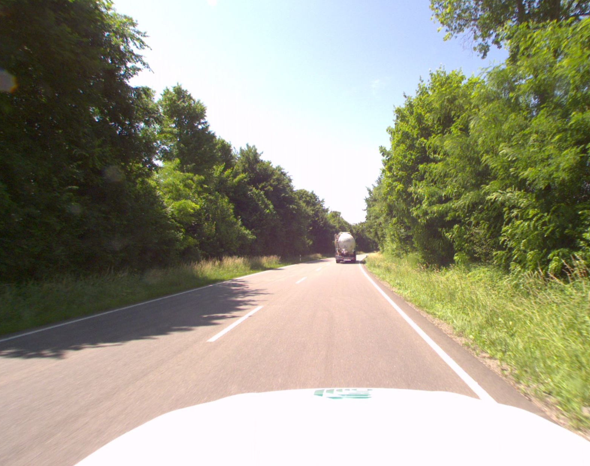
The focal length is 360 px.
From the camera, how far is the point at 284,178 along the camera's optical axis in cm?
5824

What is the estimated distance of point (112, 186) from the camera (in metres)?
17.1

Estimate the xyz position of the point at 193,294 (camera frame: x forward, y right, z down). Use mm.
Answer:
(14041, -3667, 2280)

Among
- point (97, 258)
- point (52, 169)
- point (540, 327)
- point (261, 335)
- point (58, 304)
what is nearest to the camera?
point (540, 327)

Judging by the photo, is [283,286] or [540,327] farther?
[283,286]

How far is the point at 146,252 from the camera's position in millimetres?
22223

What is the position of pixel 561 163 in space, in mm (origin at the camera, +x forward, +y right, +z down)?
(7569, 5987, -1543)

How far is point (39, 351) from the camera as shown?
20.5 feet

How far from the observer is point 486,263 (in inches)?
548

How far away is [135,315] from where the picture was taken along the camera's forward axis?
9493 mm

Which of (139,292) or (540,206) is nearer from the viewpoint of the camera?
(540,206)

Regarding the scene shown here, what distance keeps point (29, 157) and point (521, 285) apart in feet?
52.8

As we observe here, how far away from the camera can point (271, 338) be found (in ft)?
21.5

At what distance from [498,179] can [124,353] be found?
10.6m

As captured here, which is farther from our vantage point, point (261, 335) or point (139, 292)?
point (139, 292)

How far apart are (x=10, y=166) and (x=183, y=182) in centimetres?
1578

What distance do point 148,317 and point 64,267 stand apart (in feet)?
28.1

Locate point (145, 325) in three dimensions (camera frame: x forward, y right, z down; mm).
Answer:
(8178, -3126, 1975)

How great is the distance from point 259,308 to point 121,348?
430 centimetres

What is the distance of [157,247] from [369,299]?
14.3 meters

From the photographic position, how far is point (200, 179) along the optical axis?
1193 inches

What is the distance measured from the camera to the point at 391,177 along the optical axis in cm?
2112

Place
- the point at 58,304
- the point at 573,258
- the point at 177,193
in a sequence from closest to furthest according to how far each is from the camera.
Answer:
the point at 573,258
the point at 58,304
the point at 177,193
